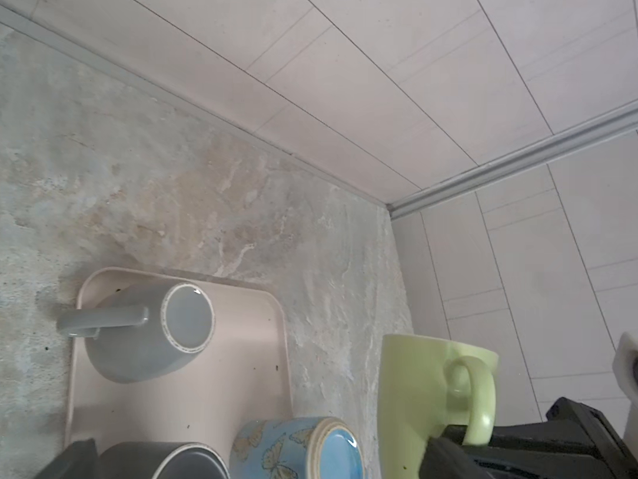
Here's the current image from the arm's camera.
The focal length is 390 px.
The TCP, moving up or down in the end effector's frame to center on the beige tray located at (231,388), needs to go 10.3in down.
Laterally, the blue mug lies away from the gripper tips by 1.3in to the right.
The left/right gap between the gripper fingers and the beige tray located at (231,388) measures 1.2in to the left.
